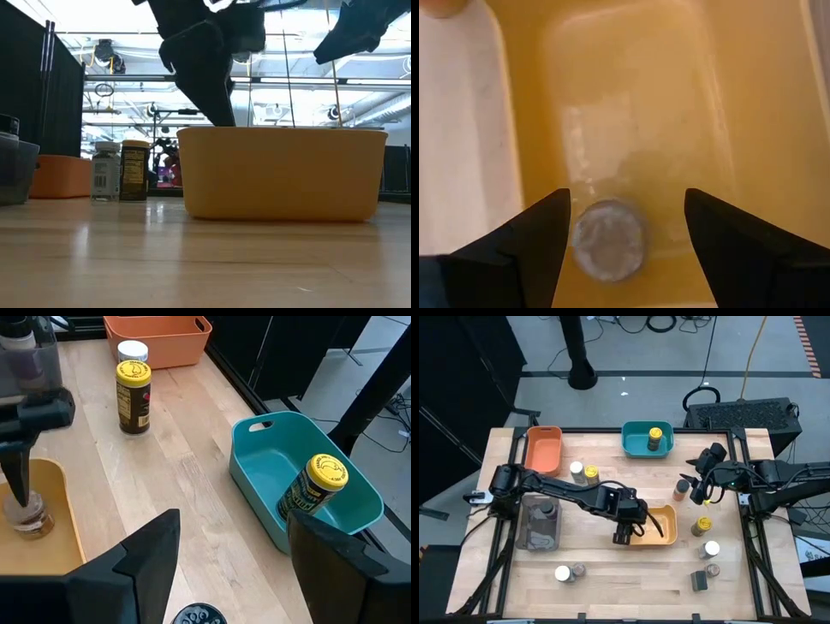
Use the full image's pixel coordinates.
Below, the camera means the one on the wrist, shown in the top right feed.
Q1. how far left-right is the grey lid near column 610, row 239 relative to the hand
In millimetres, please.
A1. Close to 6 millimetres to the left.

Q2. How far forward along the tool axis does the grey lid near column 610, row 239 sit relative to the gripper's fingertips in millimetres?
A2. It's 14 millimetres.

